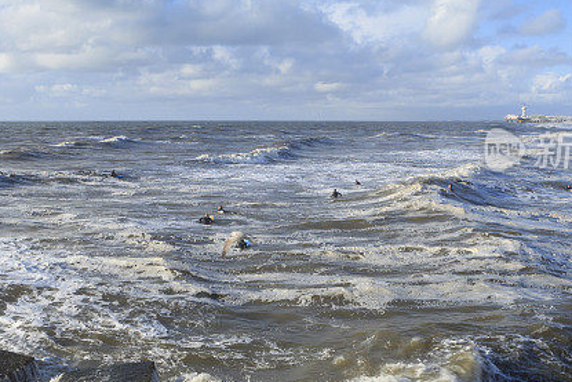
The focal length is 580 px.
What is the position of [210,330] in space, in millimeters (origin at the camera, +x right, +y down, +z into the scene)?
(-999, 1797, 7580)

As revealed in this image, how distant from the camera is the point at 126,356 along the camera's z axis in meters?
6.61

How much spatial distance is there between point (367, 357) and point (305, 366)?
71 centimetres

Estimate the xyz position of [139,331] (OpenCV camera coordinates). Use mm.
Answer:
(-1888, 1799, 7427)

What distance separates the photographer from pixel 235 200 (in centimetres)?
1964

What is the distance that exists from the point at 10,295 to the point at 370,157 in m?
35.1

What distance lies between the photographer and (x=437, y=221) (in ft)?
51.3

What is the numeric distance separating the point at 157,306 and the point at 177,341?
146cm

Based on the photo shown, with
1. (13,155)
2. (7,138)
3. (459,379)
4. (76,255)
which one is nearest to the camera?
(459,379)

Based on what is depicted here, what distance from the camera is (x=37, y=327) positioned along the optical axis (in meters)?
7.45

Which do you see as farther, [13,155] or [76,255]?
[13,155]

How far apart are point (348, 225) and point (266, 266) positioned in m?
4.68

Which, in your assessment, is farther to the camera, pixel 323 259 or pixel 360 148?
pixel 360 148

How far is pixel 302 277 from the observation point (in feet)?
33.4

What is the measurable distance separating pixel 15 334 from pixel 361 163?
31115mm

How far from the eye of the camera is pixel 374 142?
65509 mm

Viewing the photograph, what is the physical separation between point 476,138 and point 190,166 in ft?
186

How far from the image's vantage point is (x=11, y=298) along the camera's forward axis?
8.58 metres

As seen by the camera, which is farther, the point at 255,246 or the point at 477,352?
the point at 255,246

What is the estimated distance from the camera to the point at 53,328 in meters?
7.44

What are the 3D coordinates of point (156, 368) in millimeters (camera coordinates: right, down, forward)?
(-1384, 1876, 6170)

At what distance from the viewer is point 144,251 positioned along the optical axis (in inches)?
464

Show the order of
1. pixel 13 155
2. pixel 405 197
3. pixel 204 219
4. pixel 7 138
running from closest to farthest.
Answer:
pixel 204 219, pixel 405 197, pixel 13 155, pixel 7 138
